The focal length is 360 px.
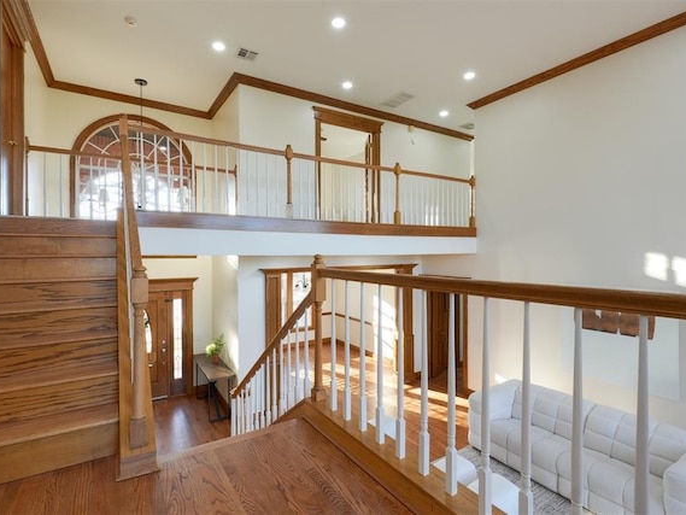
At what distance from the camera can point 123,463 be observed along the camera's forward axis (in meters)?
1.54

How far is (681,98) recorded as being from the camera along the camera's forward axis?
13.0 feet

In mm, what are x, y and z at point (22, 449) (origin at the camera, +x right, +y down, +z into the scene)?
(-1417, 846, 1527)

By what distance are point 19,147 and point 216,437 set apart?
4.33m

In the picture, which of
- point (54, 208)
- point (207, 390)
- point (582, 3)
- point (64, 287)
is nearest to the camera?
point (64, 287)

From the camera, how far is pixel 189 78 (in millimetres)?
5224

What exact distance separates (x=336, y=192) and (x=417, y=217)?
7.73ft

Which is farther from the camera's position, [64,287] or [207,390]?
[207,390]

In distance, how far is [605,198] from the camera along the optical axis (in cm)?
453

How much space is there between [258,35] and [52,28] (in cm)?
239

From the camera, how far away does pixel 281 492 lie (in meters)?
1.55

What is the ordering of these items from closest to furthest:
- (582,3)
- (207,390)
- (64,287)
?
(64,287), (582,3), (207,390)

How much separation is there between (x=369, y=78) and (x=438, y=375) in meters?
5.46

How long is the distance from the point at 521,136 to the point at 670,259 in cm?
248

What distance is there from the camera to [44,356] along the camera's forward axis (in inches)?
78.0

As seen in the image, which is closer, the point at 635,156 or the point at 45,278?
the point at 45,278

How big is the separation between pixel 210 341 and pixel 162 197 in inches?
107

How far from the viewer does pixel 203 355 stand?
20.8 feet

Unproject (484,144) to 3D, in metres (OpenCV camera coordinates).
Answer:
(2.32, -1.87, 5.98)

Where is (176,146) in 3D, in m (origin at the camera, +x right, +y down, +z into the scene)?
(-2.86, -1.90, 6.02)

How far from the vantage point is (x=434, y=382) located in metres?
6.87

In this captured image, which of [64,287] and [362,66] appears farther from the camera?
[362,66]

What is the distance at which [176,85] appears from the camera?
540 centimetres
